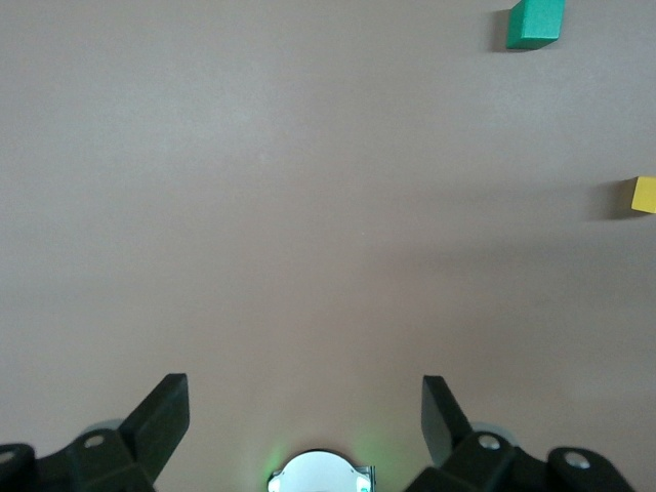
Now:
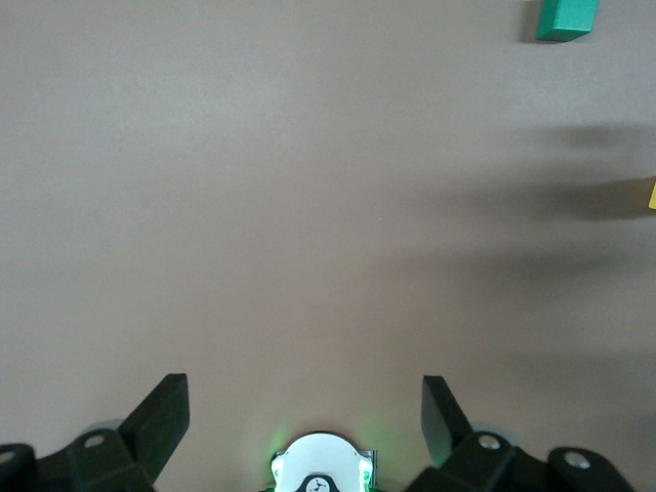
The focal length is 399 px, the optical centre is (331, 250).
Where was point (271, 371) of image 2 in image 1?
[262, 391]
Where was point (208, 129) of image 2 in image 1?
[186, 153]
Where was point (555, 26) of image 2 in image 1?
[523, 35]
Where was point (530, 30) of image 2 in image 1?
[500, 39]
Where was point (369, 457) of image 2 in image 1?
[367, 474]
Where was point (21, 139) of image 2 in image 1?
[2, 172]
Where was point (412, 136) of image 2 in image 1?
[390, 150]
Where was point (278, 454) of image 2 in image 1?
[274, 474]
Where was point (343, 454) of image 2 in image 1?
[340, 472]
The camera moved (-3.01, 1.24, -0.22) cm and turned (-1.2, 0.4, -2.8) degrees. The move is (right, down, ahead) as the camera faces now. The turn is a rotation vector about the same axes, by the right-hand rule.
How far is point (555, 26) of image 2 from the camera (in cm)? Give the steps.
Same point in image 1: (523, 35)
Lens distortion: small
Without the rotation = (523, 35) rotated by (1.2, -0.4, 2.8) degrees = (532, 35)
Shift in x = 532 - 555 = -23 px
Pixels from centre = 532 - 331 = 201 px
Depth = (focal length * move right - pixels from centre * move ahead) / shift = (399 * (-3.01) - 201 * (-0.22)) / (-23) = (-1200.99 - (-44.22)) / (-23) = -1156.77 / (-23) = 50.3 cm
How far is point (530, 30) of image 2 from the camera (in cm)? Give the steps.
Same point in image 1: (500, 39)
Lens distortion: small
Without the rotation = (500, 39) rotated by (1.2, -0.4, 2.8) degrees = (509, 37)
Shift in x = 509 - 530 = -21 px
Pixels from centre = 509 - 331 = 178 px
Depth = (focal length * move right - pixels from centre * move ahead) / shift = (399 * (-3.01) - 178 * (-0.22)) / (-21) = (-1200.99 - (-39.16)) / (-21) = -1161.83 / (-21) = 55.3 cm
